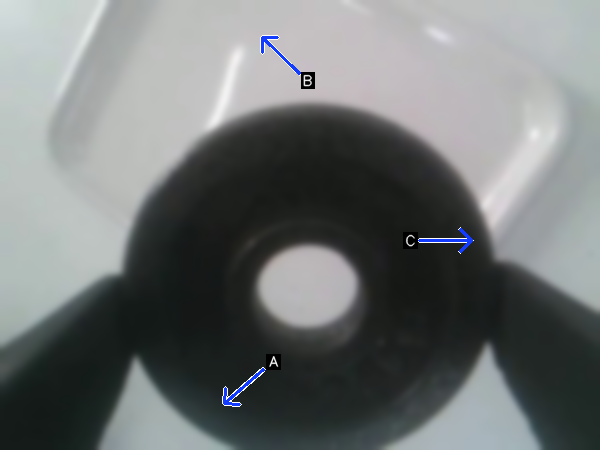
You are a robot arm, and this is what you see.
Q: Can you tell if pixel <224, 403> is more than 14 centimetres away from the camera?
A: Nope
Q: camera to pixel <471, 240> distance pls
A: Roughly 9.7 centimetres
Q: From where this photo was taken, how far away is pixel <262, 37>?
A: Roughly 27.6 centimetres
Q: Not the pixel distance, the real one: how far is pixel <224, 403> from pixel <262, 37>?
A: Roughly 22.6 centimetres
